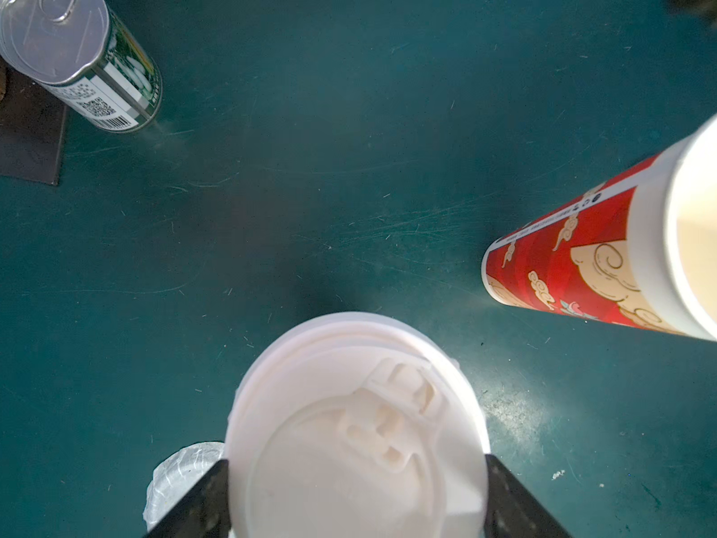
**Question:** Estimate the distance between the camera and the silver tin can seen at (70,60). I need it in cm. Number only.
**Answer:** 20.2

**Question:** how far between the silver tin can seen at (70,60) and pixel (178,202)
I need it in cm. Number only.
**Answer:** 10.0

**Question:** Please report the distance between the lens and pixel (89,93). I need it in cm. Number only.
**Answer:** 21.5

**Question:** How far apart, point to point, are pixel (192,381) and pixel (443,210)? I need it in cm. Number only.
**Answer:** 26.0

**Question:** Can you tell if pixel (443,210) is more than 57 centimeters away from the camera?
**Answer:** No

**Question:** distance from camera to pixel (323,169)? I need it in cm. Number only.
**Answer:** 26.8

